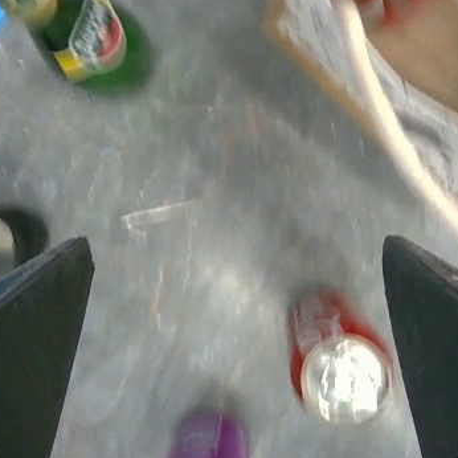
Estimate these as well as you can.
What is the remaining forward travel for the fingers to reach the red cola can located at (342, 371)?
2.6 cm
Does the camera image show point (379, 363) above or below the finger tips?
below
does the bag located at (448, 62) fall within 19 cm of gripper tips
no
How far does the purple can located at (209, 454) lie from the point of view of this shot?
35.9 cm
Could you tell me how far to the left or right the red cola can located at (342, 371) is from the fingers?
right: 6.2 cm
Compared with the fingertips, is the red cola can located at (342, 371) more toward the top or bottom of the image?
bottom
